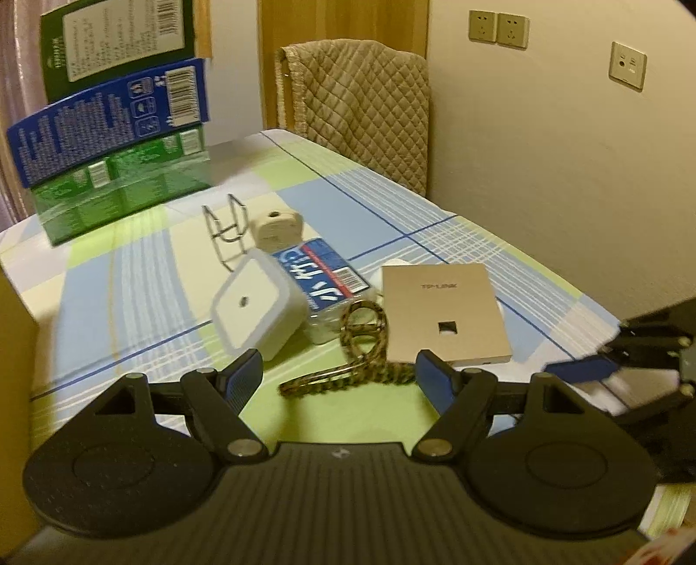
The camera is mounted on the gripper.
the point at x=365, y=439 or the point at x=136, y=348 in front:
The point at x=365, y=439
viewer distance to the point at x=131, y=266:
29.3cm
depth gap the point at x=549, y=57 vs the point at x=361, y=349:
28.1cm
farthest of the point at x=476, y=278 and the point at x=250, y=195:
The point at x=250, y=195
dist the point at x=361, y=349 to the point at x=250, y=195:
27.7cm
